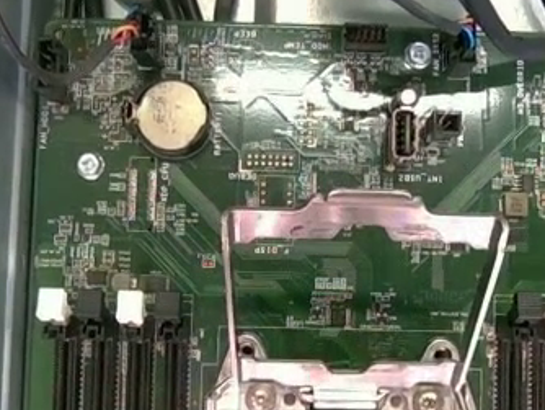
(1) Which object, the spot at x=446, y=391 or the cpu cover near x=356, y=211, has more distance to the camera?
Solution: The spot at x=446, y=391.
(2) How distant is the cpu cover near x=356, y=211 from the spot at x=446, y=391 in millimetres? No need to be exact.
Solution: Approximately 72 millimetres.
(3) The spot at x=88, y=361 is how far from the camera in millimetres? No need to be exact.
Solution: Approximately 180 millimetres.
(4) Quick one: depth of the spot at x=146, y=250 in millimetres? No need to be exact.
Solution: Approximately 188 millimetres.
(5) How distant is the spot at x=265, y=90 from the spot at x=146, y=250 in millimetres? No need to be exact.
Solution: Approximately 58 millimetres.
